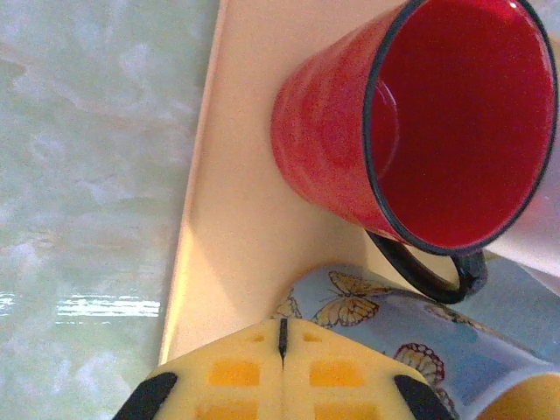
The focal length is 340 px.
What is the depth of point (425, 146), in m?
0.169
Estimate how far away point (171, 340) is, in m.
0.169
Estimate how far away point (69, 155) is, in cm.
14.5
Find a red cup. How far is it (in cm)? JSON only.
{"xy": [413, 129], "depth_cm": 17.6}
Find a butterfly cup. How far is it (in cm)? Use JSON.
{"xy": [485, 376], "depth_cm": 9.5}
